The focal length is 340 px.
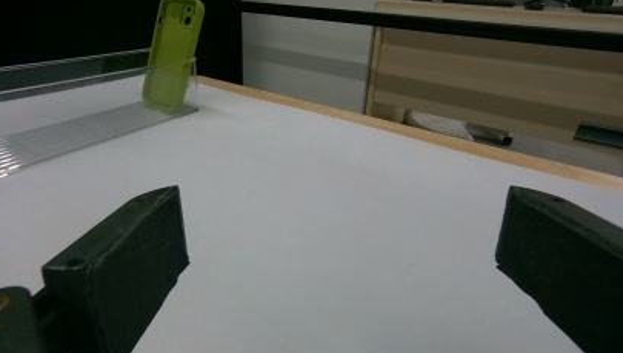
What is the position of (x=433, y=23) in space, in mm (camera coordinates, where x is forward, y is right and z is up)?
(1021, 372, 466)

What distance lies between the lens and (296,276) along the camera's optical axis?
0.22 meters

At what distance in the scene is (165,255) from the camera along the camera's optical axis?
0.08m

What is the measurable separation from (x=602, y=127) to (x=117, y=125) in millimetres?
1458

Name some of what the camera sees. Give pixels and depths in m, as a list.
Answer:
- case [171,53]: 0.460 m

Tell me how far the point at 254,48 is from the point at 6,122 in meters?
1.61

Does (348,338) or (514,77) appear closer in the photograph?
(348,338)

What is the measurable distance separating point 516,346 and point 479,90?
133.6cm

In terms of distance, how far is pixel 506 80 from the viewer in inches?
49.41

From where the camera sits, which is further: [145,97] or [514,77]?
[514,77]

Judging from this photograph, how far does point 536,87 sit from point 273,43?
1182mm

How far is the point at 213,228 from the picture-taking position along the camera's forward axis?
0.837 ft

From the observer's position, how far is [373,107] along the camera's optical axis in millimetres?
1587

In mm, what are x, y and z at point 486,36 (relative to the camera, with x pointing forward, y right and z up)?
(949, 499, 399)

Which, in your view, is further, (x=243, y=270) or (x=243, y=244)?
(x=243, y=244)

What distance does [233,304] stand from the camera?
0.643 ft

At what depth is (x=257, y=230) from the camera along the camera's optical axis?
0.842 ft

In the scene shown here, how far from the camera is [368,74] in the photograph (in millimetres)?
1511
